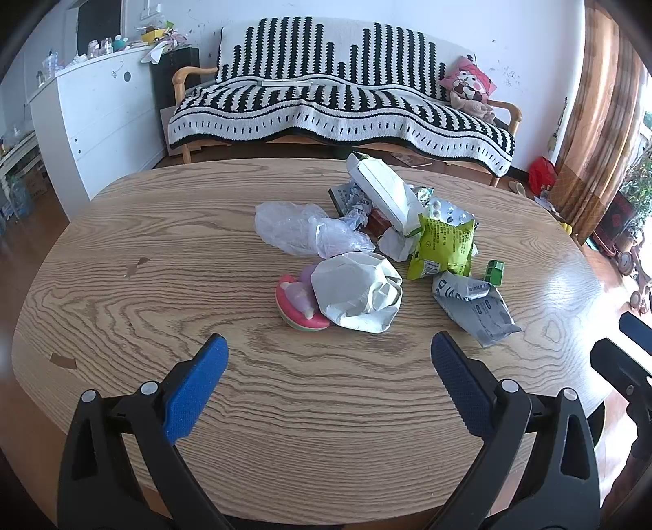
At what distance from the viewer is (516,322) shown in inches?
9.77

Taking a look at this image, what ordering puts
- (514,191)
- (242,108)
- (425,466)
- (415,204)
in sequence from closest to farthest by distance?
(425,466) → (415,204) → (242,108) → (514,191)

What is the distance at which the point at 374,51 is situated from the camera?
1038 mm

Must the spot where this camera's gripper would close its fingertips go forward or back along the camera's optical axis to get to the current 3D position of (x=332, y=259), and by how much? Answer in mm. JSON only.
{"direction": "forward", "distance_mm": 84}

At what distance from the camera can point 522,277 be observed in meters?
0.302

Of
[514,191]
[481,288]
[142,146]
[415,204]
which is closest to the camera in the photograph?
[481,288]

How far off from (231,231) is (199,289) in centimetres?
9.8

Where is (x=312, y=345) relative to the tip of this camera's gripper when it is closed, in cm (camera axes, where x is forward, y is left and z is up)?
(9.4, 1.3, -4.1)

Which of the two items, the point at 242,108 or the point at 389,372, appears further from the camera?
the point at 242,108

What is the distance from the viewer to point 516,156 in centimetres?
160.9

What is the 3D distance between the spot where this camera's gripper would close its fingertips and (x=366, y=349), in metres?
0.110

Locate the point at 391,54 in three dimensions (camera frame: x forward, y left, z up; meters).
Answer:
(1.045, -0.376, 1.222)

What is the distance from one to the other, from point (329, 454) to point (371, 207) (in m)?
0.267

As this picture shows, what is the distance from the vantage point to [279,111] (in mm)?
847

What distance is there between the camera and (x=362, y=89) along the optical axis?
985 mm

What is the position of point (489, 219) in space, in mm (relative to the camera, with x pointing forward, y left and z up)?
(395, -306, 85)

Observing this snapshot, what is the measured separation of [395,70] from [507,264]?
1373 millimetres

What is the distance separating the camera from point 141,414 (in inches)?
1.92

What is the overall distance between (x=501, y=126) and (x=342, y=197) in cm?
126.8

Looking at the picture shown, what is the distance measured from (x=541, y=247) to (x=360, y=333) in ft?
1.398

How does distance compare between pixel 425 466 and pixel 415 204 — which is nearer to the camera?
pixel 425 466

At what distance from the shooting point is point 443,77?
3.541ft

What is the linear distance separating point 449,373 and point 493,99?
6.329 feet

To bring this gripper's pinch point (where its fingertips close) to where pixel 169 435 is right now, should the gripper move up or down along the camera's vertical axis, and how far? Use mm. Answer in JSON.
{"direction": "down", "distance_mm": 17}

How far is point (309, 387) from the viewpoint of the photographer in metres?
0.197

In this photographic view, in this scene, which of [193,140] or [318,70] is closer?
[193,140]

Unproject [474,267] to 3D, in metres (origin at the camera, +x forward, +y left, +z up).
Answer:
(0.307, -0.205, -0.005)
